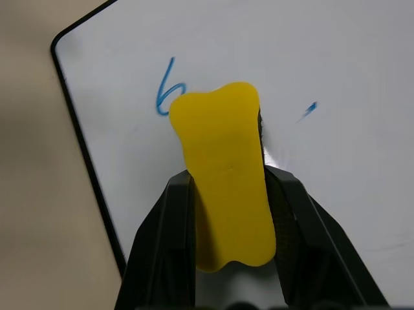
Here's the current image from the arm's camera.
<question>Between pixel (229, 10) and the tiny blue dash at (309, 109), which is nearer the lens?</question>
<answer>The tiny blue dash at (309, 109)</answer>
<question>What is the direct line distance between the tiny blue dash at (309, 109) and pixel (130, 129)? Round it.</question>
<answer>Around 3 in</answer>
<question>Relative to pixel (326, 116), how far back does pixel (130, 129) sit? Round it.</question>
<answer>Around 1 in</answer>
